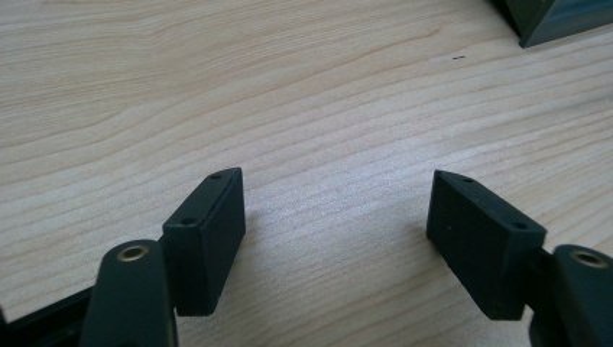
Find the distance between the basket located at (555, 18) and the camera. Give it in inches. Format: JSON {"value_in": 5.7}
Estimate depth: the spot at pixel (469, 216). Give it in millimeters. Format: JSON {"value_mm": 75}
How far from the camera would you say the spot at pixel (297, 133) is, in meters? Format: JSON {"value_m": 0.129}
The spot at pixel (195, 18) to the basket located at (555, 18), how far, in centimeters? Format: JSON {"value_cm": 17.6}
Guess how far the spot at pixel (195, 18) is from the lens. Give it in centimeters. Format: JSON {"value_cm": 16.5}
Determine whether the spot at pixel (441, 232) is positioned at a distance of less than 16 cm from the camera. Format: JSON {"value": true}
